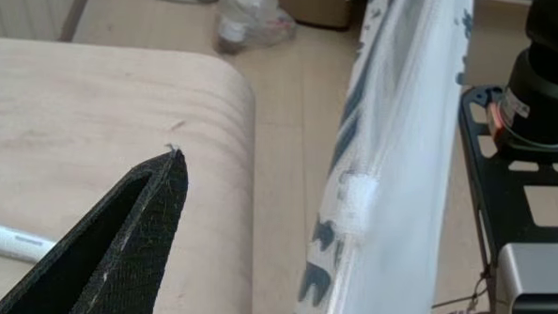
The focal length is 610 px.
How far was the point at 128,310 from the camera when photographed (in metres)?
0.097

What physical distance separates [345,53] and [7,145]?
1.359 m

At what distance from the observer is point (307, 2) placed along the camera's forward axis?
1648 mm

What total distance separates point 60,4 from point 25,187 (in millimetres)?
1312

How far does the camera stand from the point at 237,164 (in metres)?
0.360

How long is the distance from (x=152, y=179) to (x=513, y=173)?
525 mm

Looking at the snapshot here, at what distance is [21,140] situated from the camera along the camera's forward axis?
1.134 ft

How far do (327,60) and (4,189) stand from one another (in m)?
1.350

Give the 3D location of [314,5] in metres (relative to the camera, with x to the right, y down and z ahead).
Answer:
(0.100, -0.401, 1.654)

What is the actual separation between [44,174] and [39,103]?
55 mm

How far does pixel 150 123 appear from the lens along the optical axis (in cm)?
36.2

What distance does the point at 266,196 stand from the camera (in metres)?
1.294

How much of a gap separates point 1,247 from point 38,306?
0.729 feet

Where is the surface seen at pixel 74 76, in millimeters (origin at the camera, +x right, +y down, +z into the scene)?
(-118, -47, 385)

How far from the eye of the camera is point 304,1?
5.413 ft

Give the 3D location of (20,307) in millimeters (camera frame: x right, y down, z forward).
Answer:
(-34, 20, 86)

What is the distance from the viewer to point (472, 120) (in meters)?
0.620

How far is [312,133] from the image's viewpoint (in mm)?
1431
